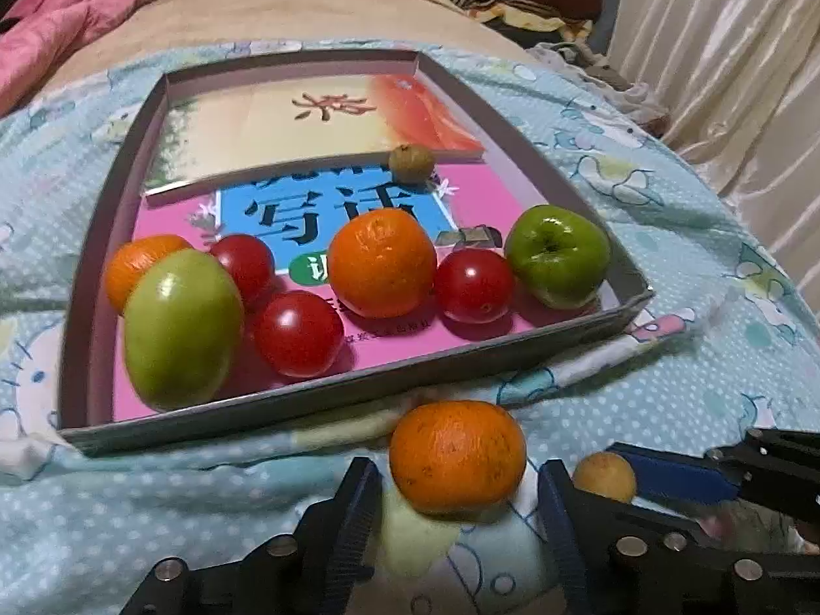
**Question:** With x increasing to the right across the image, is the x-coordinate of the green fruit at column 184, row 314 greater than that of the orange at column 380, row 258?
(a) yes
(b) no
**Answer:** b

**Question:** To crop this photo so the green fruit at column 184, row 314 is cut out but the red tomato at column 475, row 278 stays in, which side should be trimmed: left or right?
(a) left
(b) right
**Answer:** a

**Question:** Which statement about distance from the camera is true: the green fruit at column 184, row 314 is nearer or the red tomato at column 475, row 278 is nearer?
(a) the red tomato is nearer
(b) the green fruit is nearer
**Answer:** b

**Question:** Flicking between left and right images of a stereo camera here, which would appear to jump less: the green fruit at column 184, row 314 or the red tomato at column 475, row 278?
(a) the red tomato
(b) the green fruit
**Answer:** a

